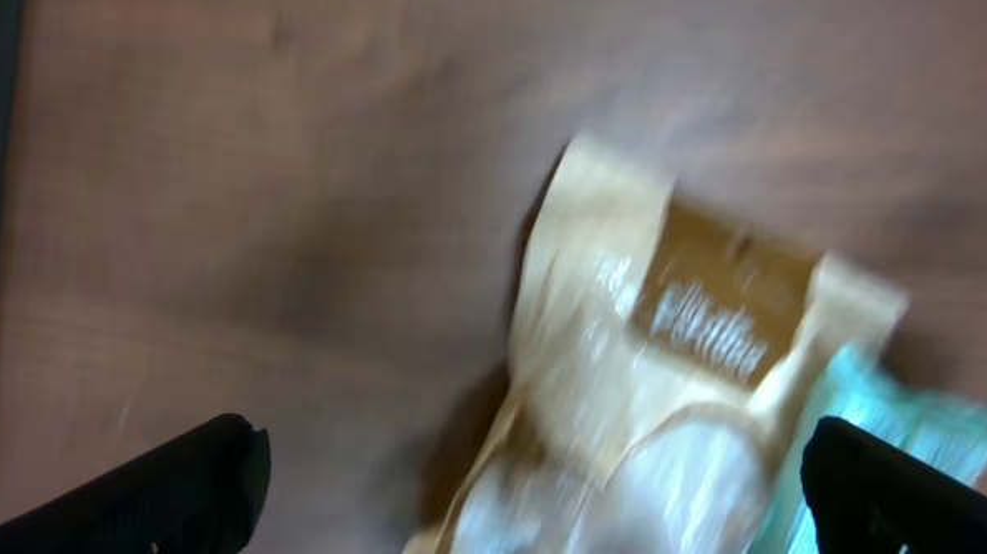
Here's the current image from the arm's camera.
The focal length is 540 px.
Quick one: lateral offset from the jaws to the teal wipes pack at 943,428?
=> Lining my fingers up with the teal wipes pack at 943,428 takes a sideways move of 155 millimeters right.
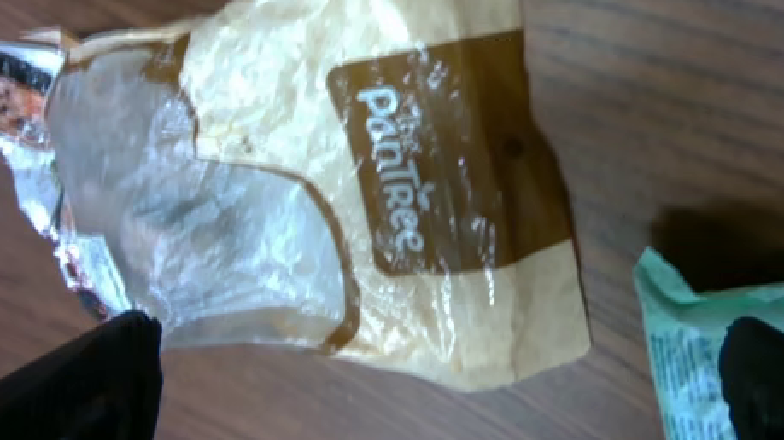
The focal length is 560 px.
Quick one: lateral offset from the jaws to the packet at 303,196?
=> Lining my fingers up with the packet at 303,196 takes a sideways move of 50 millimeters left.
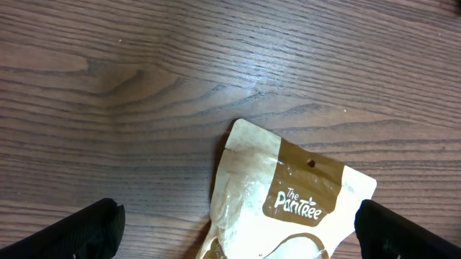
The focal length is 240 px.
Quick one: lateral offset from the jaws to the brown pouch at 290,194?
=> Lining my fingers up with the brown pouch at 290,194 takes a sideways move of 49 millimeters right.
